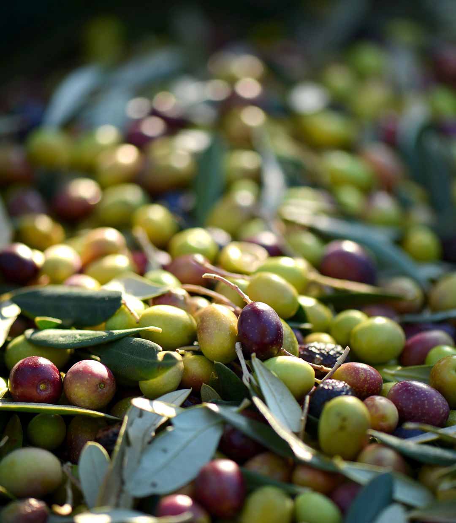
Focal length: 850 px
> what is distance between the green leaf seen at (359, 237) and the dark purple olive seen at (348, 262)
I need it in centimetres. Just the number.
3.3
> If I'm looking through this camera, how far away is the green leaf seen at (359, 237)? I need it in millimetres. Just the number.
342
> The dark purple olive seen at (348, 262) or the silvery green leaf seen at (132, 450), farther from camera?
dark purple olive
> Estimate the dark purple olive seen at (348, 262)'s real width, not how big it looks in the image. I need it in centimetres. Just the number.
1.4
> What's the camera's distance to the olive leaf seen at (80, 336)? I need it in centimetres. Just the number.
25.7
